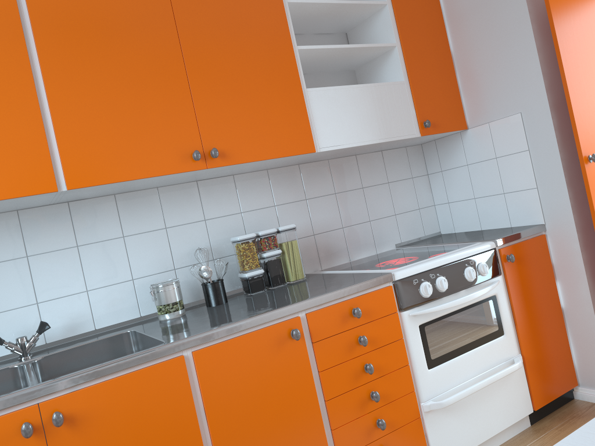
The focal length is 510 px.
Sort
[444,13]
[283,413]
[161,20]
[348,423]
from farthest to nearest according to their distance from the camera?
[444,13]
[161,20]
[348,423]
[283,413]

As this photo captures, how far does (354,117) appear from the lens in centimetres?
240

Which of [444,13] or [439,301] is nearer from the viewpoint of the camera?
[439,301]

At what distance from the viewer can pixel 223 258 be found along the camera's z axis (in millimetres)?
2391

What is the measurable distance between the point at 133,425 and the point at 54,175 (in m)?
0.87

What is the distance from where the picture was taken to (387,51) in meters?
2.64

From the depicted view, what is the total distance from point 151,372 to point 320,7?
5.93 ft

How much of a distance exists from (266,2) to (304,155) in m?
0.68

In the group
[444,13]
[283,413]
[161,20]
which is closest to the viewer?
[283,413]

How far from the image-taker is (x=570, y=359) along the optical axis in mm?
2467

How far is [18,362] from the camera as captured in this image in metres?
1.82

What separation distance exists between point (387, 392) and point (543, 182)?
129 centimetres

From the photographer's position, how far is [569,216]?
2372mm

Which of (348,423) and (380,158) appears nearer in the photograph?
(348,423)

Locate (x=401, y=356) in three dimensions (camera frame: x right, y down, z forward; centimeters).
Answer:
(46, 54, 198)

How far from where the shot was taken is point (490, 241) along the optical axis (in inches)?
90.7

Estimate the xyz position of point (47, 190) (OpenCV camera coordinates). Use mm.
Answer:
(-788, -91, 1729)

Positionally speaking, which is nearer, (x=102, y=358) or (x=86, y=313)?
(x=102, y=358)

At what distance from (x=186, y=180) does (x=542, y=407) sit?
6.36 feet

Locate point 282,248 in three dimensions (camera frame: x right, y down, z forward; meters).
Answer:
(0.00, 0.14, 2.33)

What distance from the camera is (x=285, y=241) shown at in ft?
7.60

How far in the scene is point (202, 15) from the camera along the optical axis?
2071 mm

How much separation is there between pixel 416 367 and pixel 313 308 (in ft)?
1.72
